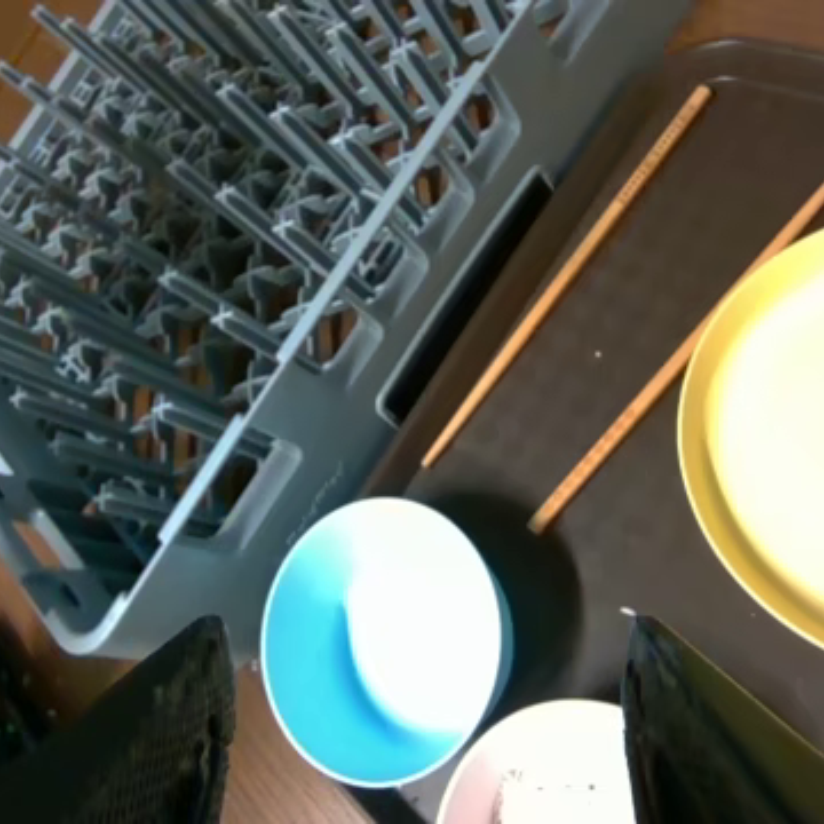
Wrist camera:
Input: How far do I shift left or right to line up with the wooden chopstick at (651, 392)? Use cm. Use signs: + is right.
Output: +10.4
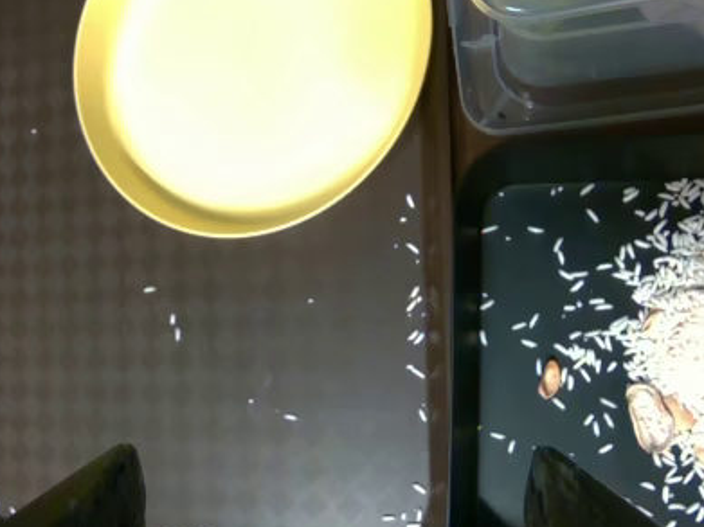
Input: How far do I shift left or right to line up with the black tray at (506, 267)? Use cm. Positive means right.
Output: +7.8
